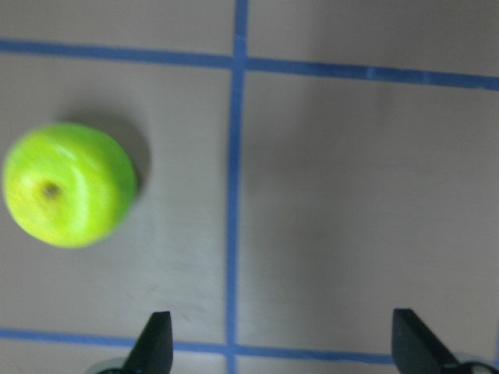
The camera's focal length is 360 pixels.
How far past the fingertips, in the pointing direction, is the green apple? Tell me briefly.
Close to 80 mm.

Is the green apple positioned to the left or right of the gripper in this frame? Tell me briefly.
Left, judging by the image.

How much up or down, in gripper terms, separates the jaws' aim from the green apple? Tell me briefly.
Just 54 mm up.

